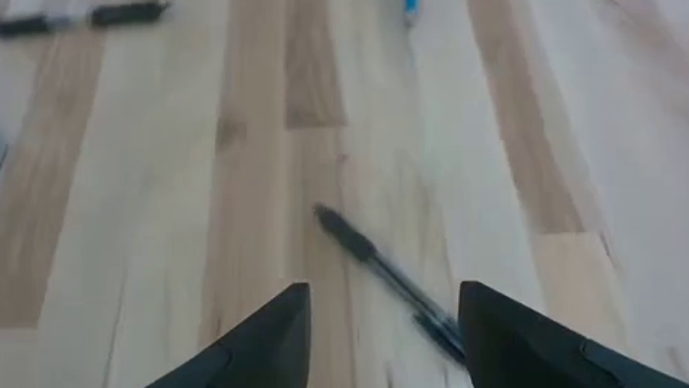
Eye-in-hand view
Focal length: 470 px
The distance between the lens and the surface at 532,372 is 7.2 centimetres.
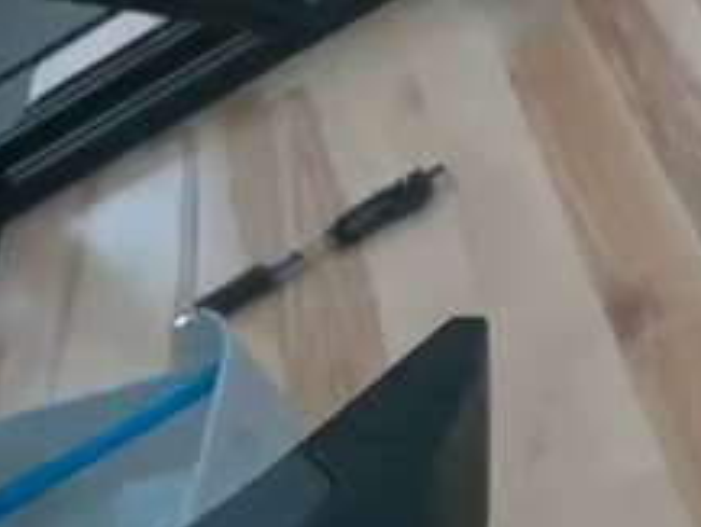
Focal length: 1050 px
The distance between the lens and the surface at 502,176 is 45.0 centimetres.
